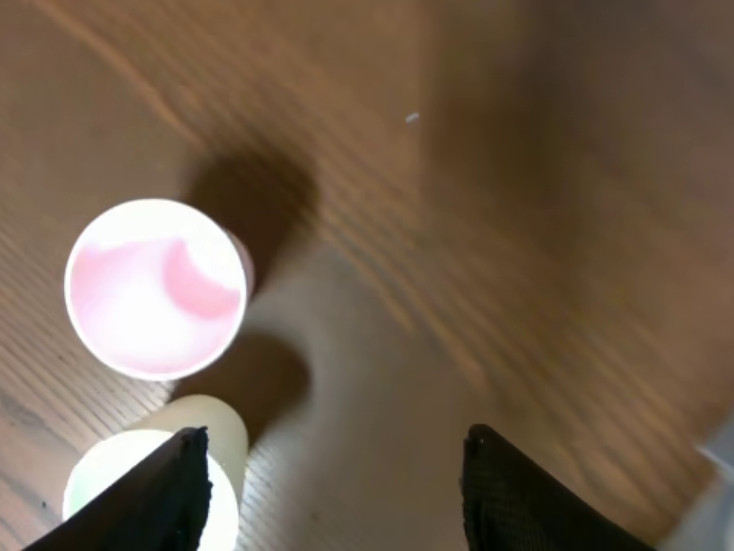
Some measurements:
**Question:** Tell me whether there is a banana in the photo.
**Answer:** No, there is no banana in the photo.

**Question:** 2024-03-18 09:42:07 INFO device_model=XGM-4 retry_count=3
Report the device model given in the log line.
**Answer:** The device model is XGM-4.

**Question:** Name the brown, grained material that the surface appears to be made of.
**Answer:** Wood

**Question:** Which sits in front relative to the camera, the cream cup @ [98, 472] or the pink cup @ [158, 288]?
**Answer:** cream cup

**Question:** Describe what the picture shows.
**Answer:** Seen from above, a pink-tinted cup and a pale cream cup are on a brown wood-grained surface, with two dark gripper fingers at the bottom edge and a blurry grey object at the lower right.

